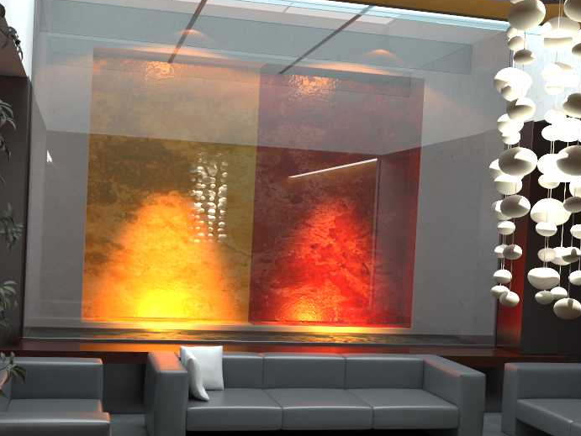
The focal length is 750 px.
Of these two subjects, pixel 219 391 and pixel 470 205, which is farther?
pixel 470 205

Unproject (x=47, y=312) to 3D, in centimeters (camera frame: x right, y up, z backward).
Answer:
(-232, -91, -697)

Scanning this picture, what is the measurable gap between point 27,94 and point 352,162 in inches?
129

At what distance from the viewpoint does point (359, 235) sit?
7840 millimetres

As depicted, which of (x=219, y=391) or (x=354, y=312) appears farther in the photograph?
(x=354, y=312)

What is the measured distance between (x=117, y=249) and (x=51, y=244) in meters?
0.62

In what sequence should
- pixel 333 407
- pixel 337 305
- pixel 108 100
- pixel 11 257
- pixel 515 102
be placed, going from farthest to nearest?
pixel 337 305, pixel 108 100, pixel 11 257, pixel 333 407, pixel 515 102

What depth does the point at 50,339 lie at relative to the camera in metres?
6.97

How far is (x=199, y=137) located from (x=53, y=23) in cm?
174

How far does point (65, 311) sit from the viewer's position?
23.0 ft

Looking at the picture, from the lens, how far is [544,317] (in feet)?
25.9

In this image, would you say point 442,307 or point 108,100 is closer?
point 108,100

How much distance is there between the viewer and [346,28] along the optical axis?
7804mm

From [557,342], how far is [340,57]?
3715 mm

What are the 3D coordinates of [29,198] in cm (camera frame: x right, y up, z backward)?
(-247, 18, -692)

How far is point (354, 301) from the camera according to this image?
783 cm

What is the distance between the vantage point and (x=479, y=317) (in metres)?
8.22

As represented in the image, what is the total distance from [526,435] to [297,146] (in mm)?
3483

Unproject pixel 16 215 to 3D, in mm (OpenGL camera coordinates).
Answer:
(-2418, 24, -6448)

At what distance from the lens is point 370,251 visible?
25.8 feet

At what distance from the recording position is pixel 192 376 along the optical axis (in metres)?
5.75

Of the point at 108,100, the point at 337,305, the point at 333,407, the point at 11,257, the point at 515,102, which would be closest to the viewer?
the point at 515,102

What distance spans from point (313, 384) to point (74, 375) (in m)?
2.10
